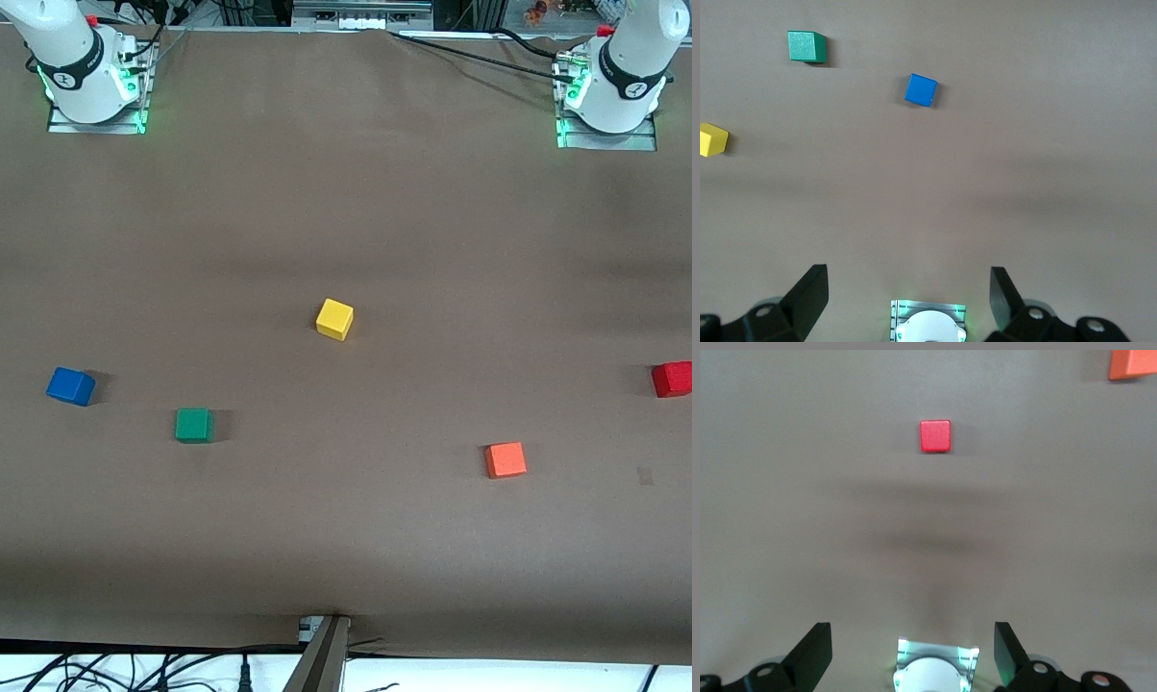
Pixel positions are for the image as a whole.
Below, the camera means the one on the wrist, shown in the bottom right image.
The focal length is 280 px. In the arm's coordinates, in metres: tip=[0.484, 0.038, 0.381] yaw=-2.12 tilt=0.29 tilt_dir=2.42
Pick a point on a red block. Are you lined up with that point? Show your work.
Red block: pixel (936, 435)
Going straight down, the gripper lands at: (935, 481)
Gap right in the image ~ 0.004 m
Gap up in the image ~ 0.087 m
Image right, in the arm's axes = (cos(yaw), sin(yaw)) = (cos(-2.12), sin(-2.12)) = (-0.522, -0.853)
Image up, in the arm's axes = (-sin(yaw), cos(yaw)) = (0.853, -0.522)
Move = gap right * image right + gap up * image up = 0.004 * (-0.522, -0.853) + 0.087 * (0.853, -0.522) = (0.072, -0.049) m
Target = tip + move = (0.484, 0.038) + (0.072, -0.049) = (0.556, -0.011) m
Distance to move = sqrt(0.072**2 + (-0.049)**2) = 0.087 m
Lined up (within 0.02 m)? 0.087 >= 0.02, so no
